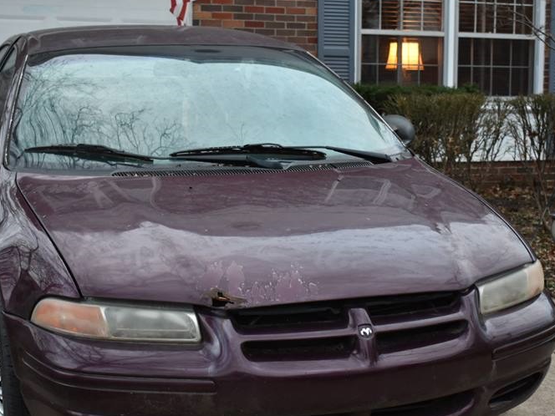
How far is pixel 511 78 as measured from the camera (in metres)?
11.0

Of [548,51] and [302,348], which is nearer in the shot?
[302,348]

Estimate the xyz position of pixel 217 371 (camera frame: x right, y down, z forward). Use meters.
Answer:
(-0.17, 0.46, 2.31)

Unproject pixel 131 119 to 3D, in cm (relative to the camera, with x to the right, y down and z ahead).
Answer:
(-60, -37, 342)

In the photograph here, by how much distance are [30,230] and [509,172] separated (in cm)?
810

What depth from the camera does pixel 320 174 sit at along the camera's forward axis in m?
3.26

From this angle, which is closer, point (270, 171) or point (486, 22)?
point (270, 171)

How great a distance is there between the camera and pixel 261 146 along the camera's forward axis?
3.45 m

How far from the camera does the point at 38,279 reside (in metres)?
2.53

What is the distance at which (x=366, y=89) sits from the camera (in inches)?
366

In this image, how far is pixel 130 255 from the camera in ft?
8.28

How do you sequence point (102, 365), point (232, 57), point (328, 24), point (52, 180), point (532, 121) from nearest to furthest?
point (102, 365) < point (52, 180) < point (232, 57) < point (532, 121) < point (328, 24)

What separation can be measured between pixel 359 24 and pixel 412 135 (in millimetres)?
6241

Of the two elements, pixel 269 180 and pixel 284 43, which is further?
pixel 284 43

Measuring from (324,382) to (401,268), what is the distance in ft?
1.51

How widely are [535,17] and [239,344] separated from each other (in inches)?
378

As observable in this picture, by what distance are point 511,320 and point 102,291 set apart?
132 centimetres

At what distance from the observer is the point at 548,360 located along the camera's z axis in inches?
114

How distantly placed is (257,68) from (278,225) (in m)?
1.41

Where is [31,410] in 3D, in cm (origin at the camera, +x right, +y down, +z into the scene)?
(-76, 63, 255)

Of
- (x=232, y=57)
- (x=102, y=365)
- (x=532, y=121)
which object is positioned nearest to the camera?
(x=102, y=365)

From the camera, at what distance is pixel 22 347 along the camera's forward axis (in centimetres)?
250

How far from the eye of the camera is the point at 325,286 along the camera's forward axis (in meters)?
2.45
